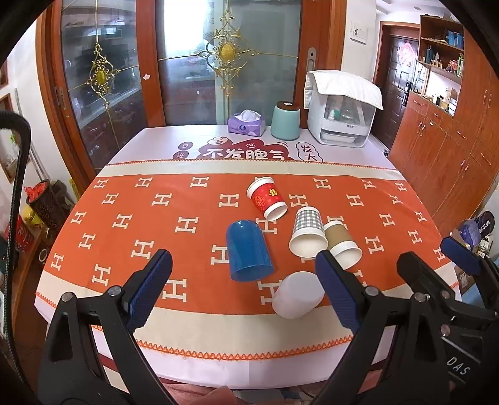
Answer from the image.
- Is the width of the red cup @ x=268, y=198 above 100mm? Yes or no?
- no
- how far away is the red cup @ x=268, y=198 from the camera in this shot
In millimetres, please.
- 411mm.
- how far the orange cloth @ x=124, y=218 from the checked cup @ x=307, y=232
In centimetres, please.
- Roughly 43.3cm.
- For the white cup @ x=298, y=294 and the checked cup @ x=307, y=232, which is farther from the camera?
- The checked cup lies farther out.
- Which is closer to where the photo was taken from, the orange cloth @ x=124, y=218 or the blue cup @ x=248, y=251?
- Looks like the blue cup.
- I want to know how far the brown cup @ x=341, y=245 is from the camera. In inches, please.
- 12.2in or so.
